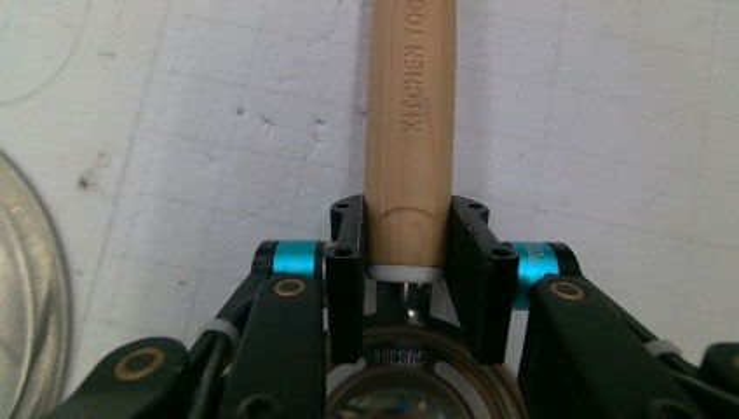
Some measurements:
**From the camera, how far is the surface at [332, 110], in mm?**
118 mm

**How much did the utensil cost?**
Can't tell from the photo.

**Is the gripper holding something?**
Yes, it is holding a wooden handle between its jaws.

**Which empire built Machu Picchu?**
The Inca Empire.

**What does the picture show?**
A black robotic gripper with blue parts holds the wooden handle of a metal kitchen tool above a white, marked surface, with part of a round metal object at the left edge.

